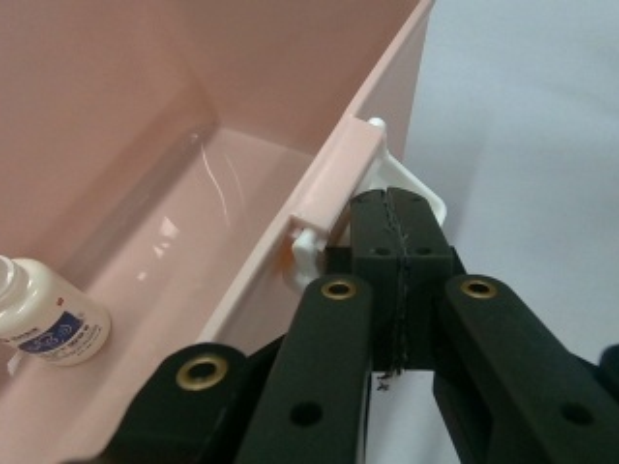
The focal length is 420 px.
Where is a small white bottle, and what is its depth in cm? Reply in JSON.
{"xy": [29, 308], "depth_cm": 15.4}
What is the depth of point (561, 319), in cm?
20.8
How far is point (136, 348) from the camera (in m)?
0.20
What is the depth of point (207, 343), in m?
0.07
